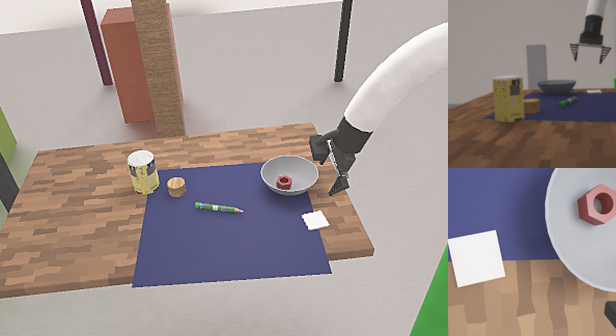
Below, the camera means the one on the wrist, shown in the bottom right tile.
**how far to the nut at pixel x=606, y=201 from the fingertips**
I estimate 18.6 centimeters.

